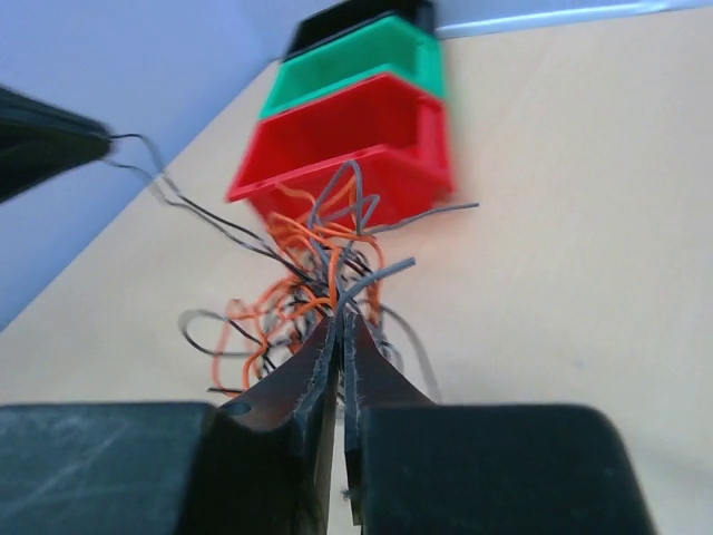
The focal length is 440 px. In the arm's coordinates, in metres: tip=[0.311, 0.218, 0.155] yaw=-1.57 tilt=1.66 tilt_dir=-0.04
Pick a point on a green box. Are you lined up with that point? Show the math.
Green box: at (392, 45)
Where the gripper would land if it went straight down: (453, 470)
Gap right in the picture ≈ 0.022 m (measured in the arm's xy plane; from this camera angle, the point appears left of the landing spot)
Gap up in the picture ≈ 0.421 m
Picture right, in the arm's axes = (cos(yaw), sin(yaw)) = (cos(-1.57), sin(-1.57)) = (0.001, -1.000)
Picture up, in the arm's axes = (-sin(yaw), cos(yaw)) = (1.000, 0.001)
Move = gap right · picture right + gap up · picture up = 0.022 · (0.001, -1.000) + 0.421 · (1.000, 0.001) = (0.421, -0.022) m
Goal = tip + move = (0.311, 0.218) + (0.421, -0.022) = (0.732, 0.196) m
Length of the move = √(0.421² + (-0.022)²) = 0.422 m
Lined up (within 0.02 m)? 0.422 ≥ 0.02, so no
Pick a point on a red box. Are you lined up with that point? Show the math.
Red box: at (382, 123)
Where the gripper would land if it went straight down: (453, 470)
Gap right in the picture ≈ -0.005 m
Gap up in the picture ≈ 0.302 m
Picture right, in the arm's axes = (cos(yaw), sin(yaw)) = (cos(-1.57), sin(-1.57)) = (0.001, -1.000)
Picture up, in the arm's axes = (-sin(yaw), cos(yaw)) = (1.000, 0.001)
Move = gap right · picture right + gap up · picture up = -0.005 · (0.001, -1.000) + 0.302 · (1.000, 0.001) = (0.302, 0.005) m
Goal = tip + move = (0.311, 0.218) + (0.302, 0.005) = (0.613, 0.223) m
Length of the move = √(0.302² + 0.005²) = 0.302 m
Lined up (within 0.02 m)? 0.302 ≥ 0.02, so no
